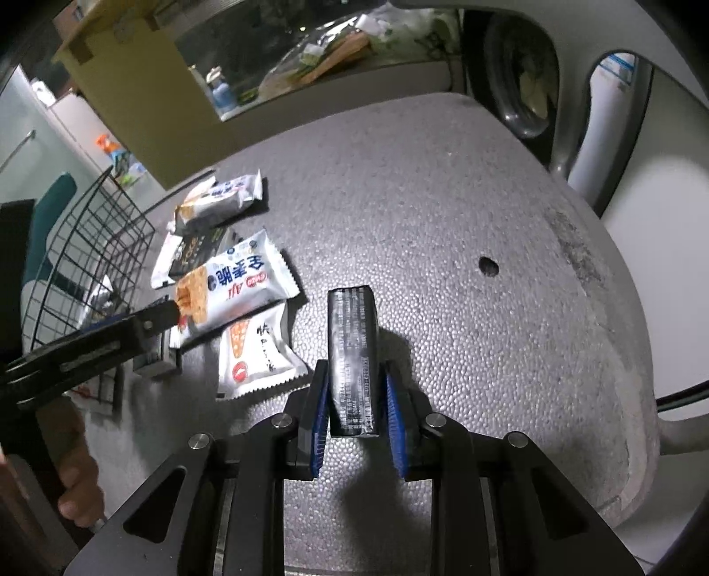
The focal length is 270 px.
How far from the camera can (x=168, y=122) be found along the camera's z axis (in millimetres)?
437

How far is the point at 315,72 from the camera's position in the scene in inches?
24.49

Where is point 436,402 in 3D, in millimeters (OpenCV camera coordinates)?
(44, 55, 133)

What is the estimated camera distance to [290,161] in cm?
26.4

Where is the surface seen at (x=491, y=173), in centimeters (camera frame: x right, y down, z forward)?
(11.5, -10.4, 18.9)

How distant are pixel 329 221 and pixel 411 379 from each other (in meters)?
0.13

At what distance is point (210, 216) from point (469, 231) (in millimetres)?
226

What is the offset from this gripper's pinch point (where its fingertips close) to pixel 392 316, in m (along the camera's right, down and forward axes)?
(0.022, -0.026, 0.031)

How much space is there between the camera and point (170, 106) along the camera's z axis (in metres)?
0.43

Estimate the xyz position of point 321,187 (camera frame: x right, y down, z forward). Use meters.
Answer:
(-0.028, -0.099, 0.229)

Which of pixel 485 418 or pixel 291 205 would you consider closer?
pixel 485 418

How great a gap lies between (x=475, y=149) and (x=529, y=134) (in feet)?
1.24

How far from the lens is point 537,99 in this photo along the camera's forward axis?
400mm

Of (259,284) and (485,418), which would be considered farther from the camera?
(259,284)

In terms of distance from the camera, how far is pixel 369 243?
188mm

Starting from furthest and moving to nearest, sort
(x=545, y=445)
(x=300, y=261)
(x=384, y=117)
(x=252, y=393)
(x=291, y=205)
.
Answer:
(x=384, y=117)
(x=291, y=205)
(x=300, y=261)
(x=252, y=393)
(x=545, y=445)

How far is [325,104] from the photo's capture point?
2.247 feet

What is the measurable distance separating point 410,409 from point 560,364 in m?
0.10

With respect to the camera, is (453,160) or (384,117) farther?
(384,117)

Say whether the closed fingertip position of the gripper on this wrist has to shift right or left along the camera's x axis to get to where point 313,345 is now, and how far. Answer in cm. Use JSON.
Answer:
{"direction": "left", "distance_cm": 2.5}

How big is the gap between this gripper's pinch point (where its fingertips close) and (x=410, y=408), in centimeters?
4.7

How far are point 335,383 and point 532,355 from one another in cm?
11.0

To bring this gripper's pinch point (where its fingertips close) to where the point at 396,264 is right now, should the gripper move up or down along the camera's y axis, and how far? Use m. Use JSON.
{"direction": "up", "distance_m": 0.058}

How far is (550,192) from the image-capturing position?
16.7 cm

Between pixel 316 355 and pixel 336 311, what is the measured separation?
55 mm

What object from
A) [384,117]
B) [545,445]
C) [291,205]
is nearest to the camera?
[545,445]

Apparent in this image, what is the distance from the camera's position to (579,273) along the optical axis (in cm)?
13.6
